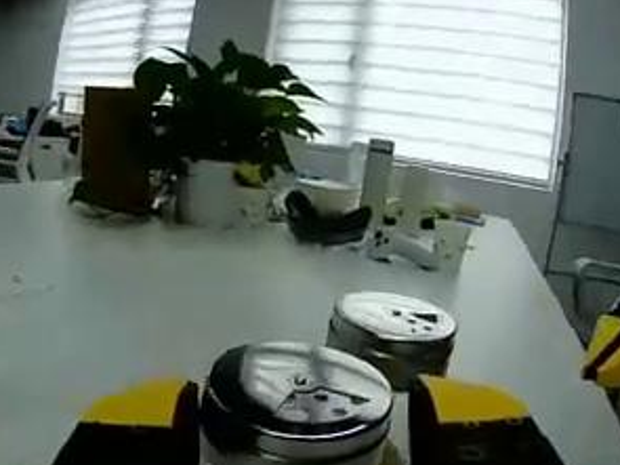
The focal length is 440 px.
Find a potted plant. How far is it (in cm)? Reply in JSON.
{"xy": [221, 114], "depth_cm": 82.5}
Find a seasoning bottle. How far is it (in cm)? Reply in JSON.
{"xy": [297, 415], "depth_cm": 9.7}
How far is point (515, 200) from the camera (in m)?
2.04
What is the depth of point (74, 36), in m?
3.49
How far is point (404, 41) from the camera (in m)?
2.30
